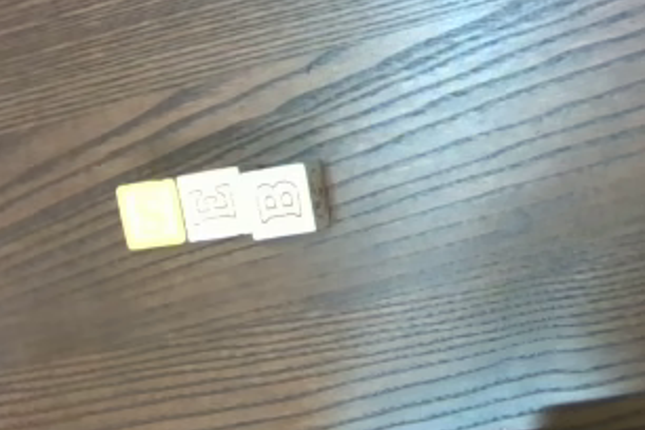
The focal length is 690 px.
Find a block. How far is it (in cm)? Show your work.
Location: (148, 201)
Edge pixels: (145, 181), (157, 245)
Size in pixels = sqrt((157 - 145)^2 + (245 - 181)^2) = 65 px
Real size: about 3.0 cm
Distance = focal length * real size / size in pixels = 690 * 3.0 / 65 = 31.8 cm
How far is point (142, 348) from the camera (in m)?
0.361
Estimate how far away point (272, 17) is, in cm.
31.3
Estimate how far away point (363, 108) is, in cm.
31.3
